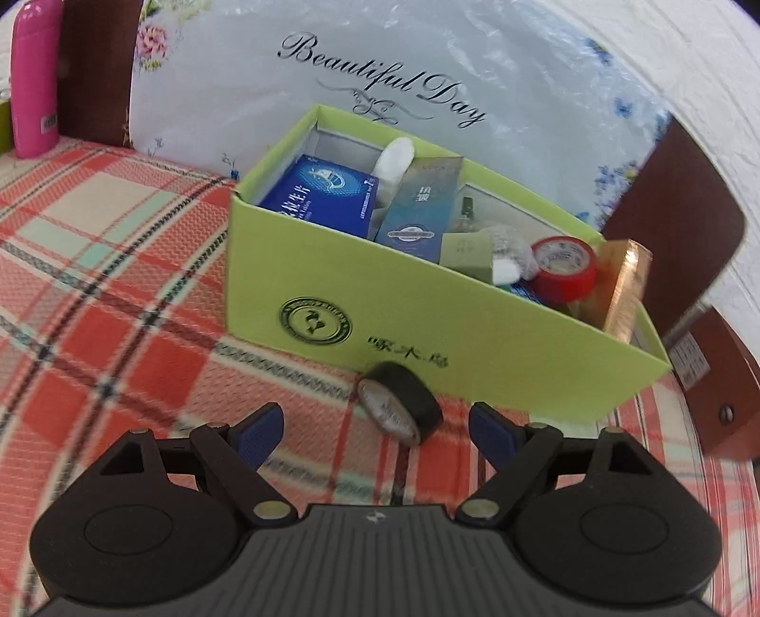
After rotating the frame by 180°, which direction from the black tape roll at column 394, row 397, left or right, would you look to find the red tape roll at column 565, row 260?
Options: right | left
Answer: left
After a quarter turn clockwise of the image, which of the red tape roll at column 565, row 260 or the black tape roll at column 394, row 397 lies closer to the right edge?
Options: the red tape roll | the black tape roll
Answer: the red tape roll
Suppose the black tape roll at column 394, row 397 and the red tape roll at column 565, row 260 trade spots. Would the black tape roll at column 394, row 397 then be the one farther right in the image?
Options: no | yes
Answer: yes
